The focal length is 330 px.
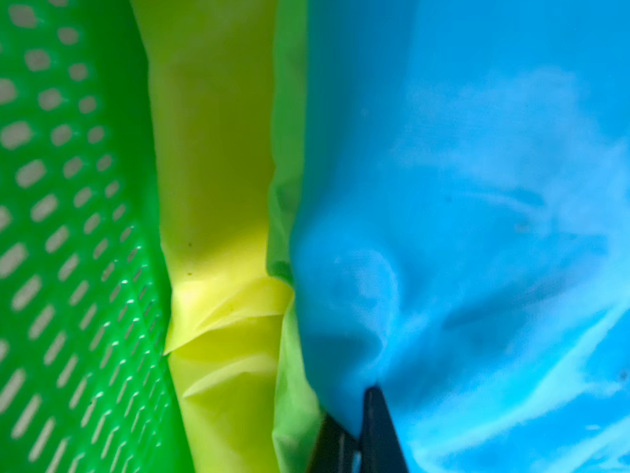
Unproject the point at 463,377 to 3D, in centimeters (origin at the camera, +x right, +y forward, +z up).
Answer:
(4.8, 9.9, -4.2)

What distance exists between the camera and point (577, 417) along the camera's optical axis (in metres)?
0.099

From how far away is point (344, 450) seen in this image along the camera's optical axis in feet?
0.242

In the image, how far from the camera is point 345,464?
2.76 inches

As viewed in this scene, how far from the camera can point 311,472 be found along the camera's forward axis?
0.222 ft

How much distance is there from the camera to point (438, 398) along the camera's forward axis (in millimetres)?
101

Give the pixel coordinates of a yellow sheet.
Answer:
(221, 191)

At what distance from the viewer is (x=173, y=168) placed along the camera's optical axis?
116 millimetres

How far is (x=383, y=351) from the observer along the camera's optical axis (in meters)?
0.092

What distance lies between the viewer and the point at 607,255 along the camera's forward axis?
67mm

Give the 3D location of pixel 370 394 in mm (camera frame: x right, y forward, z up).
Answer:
(15, 87, -39)
